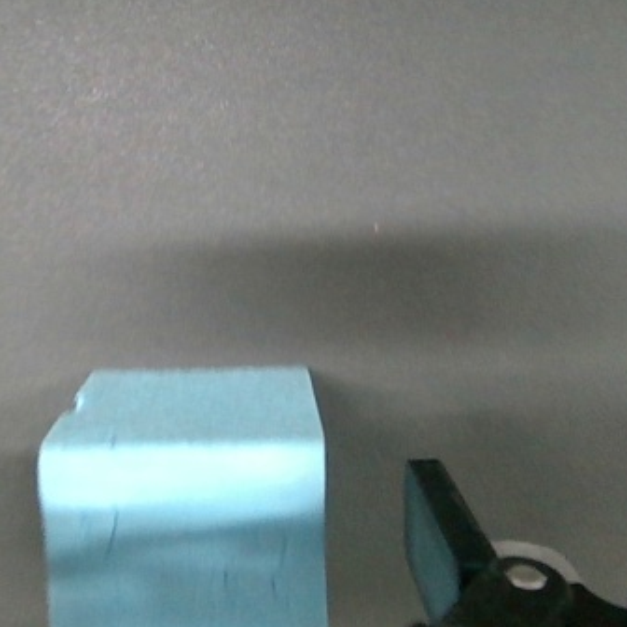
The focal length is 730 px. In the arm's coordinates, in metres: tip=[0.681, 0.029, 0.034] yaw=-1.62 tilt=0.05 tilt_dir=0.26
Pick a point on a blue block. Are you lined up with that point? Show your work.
Blue block: pixel (185, 517)
Where the gripper would land: (197, 509)
Gap right in the picture ≈ 0.001 m
Gap up in the picture ≈ 0.009 m
Picture right, in the arm's axes = (cos(yaw), sin(yaw)) = (cos(-1.62), sin(-1.62)) = (-0.049, -0.999)
Picture up, in the arm's axes = (-sin(yaw), cos(yaw)) = (0.999, -0.049)
Move = gap right * picture right + gap up * picture up = 0.001 * (-0.049, -0.999) + 0.009 * (0.999, -0.049) = (0.009, -0.001) m
New position = tip + move = (0.681, 0.029) + (0.009, -0.001) = (0.690, 0.028) m
Length of the move = sqrt(0.009^2 + (-0.001)^2) = 0.009 m
Lined up (within 0.02 m)? 0.009 < 0.02, so yes
